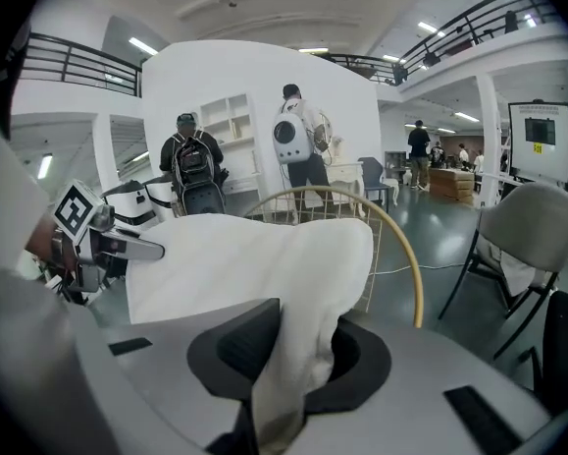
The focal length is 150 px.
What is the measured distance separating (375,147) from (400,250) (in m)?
1.648

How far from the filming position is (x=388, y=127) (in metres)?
3.596

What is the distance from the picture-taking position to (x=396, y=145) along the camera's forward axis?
3.787 m

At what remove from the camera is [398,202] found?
2.218 m

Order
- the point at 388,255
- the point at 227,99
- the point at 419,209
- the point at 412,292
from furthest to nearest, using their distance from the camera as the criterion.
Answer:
the point at 419,209, the point at 227,99, the point at 388,255, the point at 412,292

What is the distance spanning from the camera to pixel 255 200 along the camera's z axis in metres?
2.339

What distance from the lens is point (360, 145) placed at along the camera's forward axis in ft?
6.242

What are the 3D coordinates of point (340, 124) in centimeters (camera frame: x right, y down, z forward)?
(80.3, -149.4, 180.7)

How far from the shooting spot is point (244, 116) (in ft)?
5.613

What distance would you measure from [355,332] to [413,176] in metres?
4.799

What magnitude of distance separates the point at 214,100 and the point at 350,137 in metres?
2.008

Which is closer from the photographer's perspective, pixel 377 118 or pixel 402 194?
pixel 377 118

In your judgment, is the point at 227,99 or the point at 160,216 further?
the point at 160,216

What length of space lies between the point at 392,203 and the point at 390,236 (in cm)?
122.4

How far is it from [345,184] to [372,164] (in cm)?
49.3

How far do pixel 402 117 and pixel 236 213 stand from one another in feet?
19.149

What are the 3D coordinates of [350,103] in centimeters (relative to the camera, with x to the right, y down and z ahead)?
(94.5, -181.0, 167.5)

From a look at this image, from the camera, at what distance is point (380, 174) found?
74.98 inches

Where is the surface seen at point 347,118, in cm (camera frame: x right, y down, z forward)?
(90.4, -158.8, 176.4)

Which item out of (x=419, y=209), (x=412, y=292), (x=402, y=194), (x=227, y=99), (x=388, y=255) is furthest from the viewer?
(x=402, y=194)

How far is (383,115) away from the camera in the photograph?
347.4 cm

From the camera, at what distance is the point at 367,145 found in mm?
1892
